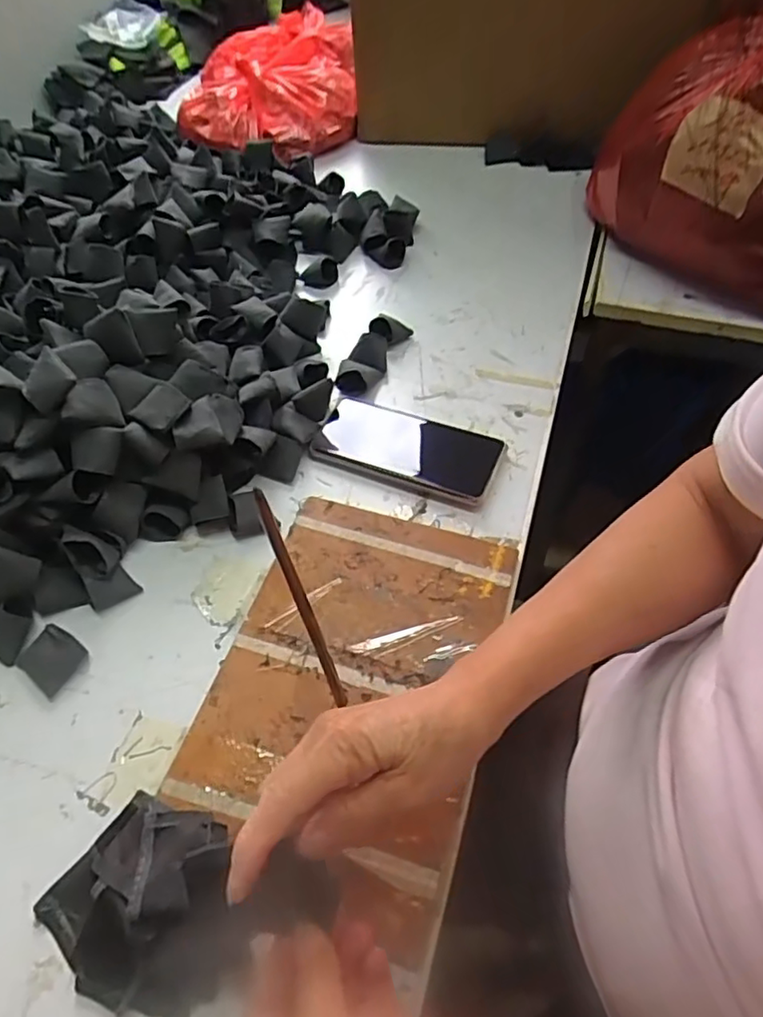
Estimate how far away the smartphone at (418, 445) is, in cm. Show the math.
Edge pixels: (322, 427), (493, 475)
Real size across the line of sight ~ 15.8 cm
Size in pixels = sqrt((493 - 322)**2 + (475 - 427)**2) = 178 px
Focal length ~ 620 px
Distance = focal length * real size / size in pixels = 620 * 15.8 / 178 = 55.0 cm
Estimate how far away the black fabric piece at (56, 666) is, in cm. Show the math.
Edge pixels: (73, 636), (31, 681)
Real size across the line of sight ~ 4.4 cm
Size in pixels = sqrt((73 - 31)**2 + (681 - 636)**2) = 62 px
Distance = focal length * real size / size in pixels = 620 * 4.4 / 62 = 44.0 cm
